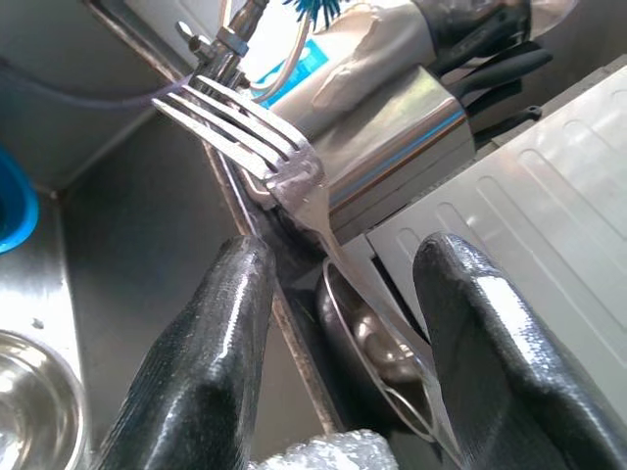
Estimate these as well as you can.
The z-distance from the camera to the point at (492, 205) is 0.644 m.
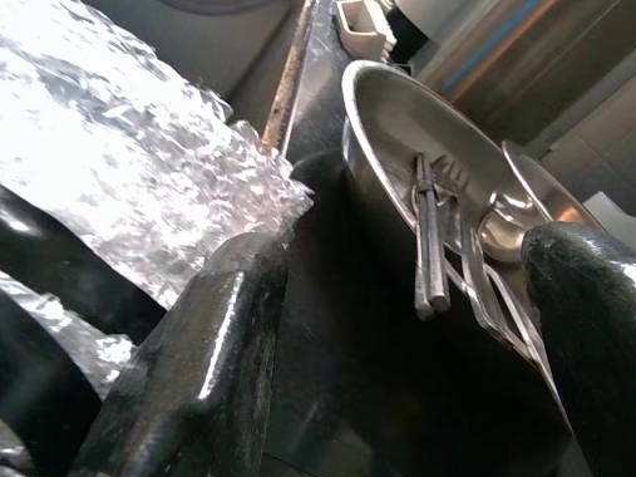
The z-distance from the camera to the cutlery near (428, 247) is 0.129 m.
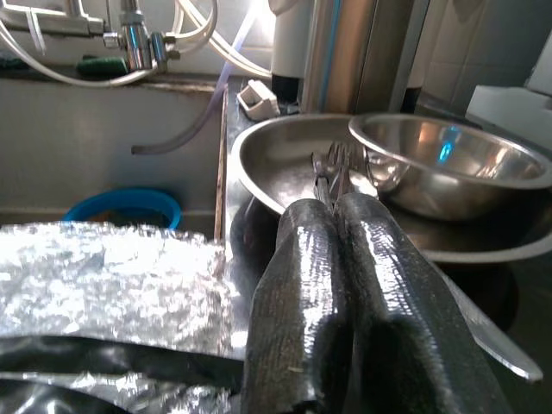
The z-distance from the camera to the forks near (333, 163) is 0.250 m.
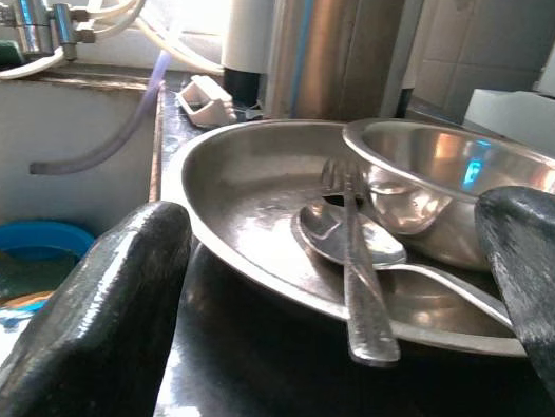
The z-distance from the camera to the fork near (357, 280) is 0.117 m.
